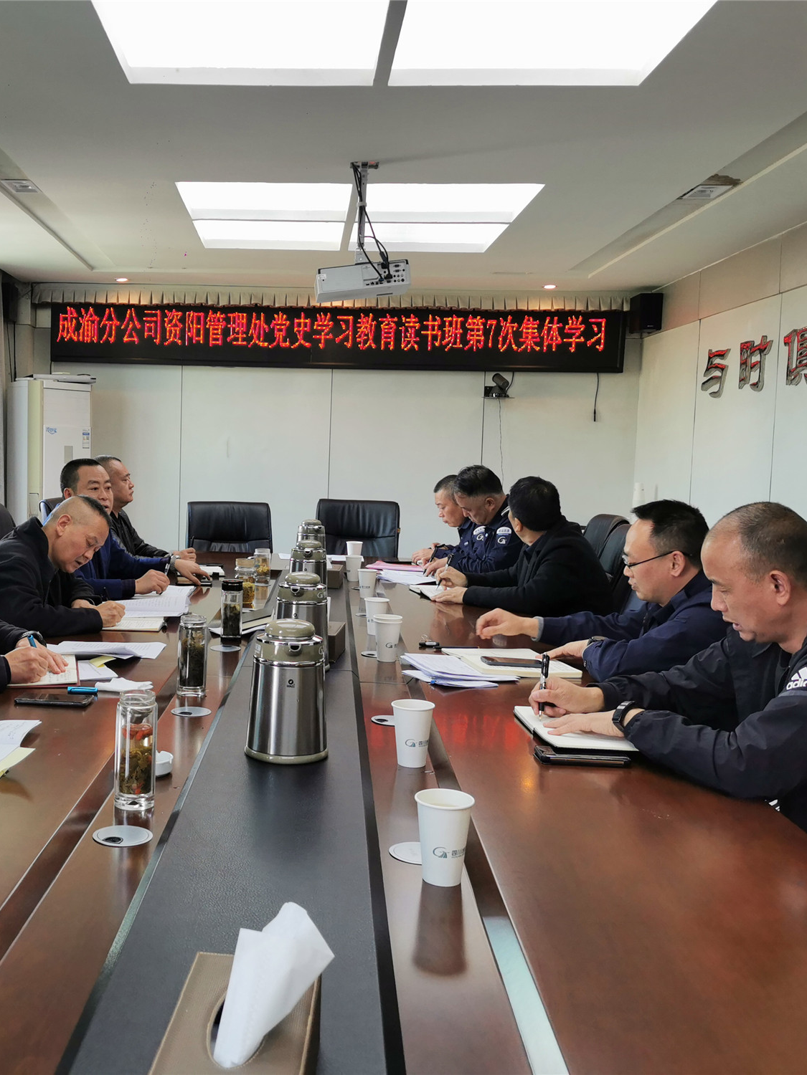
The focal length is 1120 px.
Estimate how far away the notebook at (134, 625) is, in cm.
368.7
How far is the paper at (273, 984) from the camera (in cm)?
90.0
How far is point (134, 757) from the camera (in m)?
1.73
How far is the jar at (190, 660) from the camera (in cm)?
254.2
